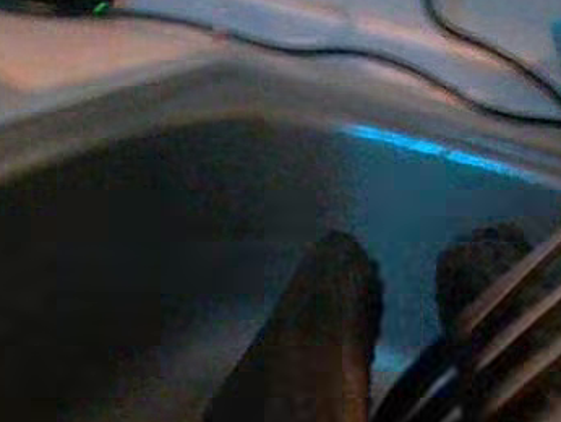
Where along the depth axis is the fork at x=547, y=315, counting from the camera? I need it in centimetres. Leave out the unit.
6.7
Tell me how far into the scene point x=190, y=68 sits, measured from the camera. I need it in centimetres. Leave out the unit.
43.5
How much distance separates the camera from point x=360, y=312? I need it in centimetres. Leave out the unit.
7.6
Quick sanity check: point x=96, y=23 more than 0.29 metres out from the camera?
Yes
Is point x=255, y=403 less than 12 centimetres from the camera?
Yes
